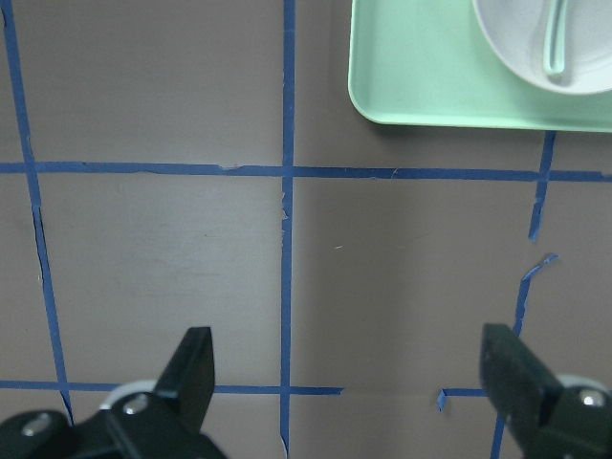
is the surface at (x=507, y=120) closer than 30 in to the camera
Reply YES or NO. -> YES.
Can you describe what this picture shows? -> A gripper's two dark fingers reach over a grey-brown table marked with a blue tape grid, with a pale green tray holding a round white dish and a light green handle-like item at the upper right.
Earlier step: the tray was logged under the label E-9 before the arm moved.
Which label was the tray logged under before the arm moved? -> E-9
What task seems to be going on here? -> Probably arranging tableware on a tray
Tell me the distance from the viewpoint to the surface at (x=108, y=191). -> About 16.5 in.
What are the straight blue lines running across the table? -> They are strips of blue tape stuck to the tabletop.
